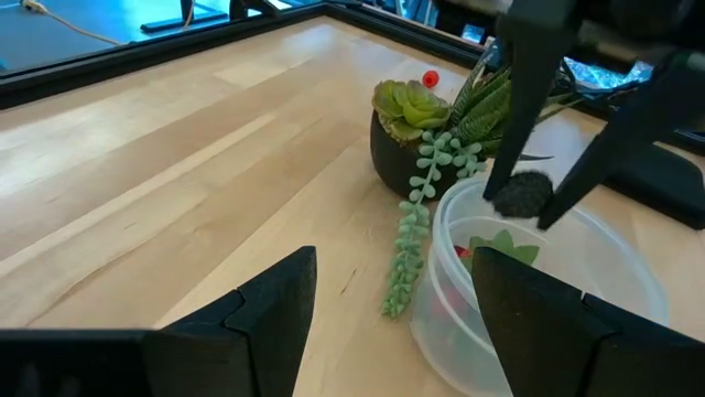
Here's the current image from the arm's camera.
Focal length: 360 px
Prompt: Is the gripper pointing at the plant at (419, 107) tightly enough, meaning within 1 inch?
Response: no

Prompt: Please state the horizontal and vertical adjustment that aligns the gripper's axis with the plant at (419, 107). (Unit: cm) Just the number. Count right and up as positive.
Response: [3.7, 3.1]

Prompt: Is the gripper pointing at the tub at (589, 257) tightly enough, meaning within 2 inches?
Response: no

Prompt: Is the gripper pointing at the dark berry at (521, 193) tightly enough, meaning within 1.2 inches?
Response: no

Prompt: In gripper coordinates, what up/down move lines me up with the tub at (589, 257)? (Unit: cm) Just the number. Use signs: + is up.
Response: -3.9

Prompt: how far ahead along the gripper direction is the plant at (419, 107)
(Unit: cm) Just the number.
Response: 18.5

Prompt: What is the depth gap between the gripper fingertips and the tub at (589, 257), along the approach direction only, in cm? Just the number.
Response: 7.7

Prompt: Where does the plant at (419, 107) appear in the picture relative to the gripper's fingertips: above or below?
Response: above

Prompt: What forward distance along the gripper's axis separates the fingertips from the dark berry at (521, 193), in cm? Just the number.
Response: 5.9

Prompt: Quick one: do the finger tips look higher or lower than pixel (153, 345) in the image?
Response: higher

